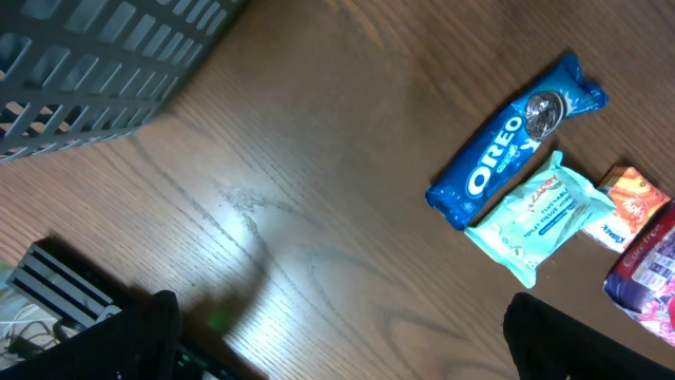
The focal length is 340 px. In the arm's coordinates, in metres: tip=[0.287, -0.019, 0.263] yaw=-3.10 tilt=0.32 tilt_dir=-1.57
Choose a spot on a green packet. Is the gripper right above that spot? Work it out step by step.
Green packet: at (556, 204)
Spot straight below the gripper: (336, 187)
Offset right in the image ≈ 0.208 m
Offset up in the image ≈ -0.009 m
Image right, in the arm's axes = (cos(yaw), sin(yaw)) = (cos(-3.10), sin(-3.10)) = (-0.999, -0.042)
Image up, in the arm's axes = (-sin(yaw), cos(yaw)) = (0.042, -0.999)
Move = offset right × image right + offset up × image up = 0.208 × (-0.999, -0.042) + (-0.009) × (0.042, -0.999) = (-0.208, 0.000) m
Goal = tip + move = (0.287, -0.019) + (-0.208, 0.000) = (0.079, -0.019) m
Length of the move = √((-0.208)² + 0.000²) = 0.208 m
Lined up (within 0.02 m)? 0.208 ≥ 0.02, so no
